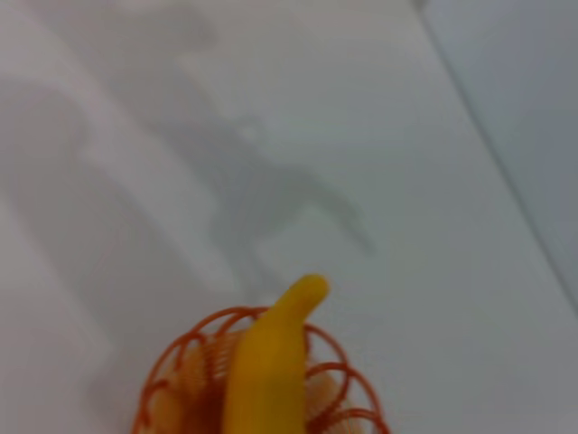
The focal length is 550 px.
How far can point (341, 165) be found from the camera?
1.375ft

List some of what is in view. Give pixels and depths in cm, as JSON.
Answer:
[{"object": "basket", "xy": [172, 379], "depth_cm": 26.9}]

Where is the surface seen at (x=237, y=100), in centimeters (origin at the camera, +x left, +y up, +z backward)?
(4.3, 8.8, -41.1)

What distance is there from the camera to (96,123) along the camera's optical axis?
34.6 centimetres

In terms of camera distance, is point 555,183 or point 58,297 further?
point 555,183

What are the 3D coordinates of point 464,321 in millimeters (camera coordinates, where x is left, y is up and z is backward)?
(-117, -71, -379)

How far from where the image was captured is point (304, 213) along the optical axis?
0.375 meters

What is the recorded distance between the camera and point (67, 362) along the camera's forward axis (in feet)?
0.854

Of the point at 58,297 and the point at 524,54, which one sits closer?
the point at 58,297

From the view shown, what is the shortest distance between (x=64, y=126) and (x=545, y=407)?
1.171ft

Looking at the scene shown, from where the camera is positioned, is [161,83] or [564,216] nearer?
[161,83]

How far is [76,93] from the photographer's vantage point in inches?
13.90

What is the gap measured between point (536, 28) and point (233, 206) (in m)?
0.322

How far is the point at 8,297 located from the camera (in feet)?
0.874

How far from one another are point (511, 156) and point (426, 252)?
0.162 metres

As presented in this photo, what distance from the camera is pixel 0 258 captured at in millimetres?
275

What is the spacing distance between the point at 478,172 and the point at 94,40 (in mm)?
330

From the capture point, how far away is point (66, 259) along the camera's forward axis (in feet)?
0.947
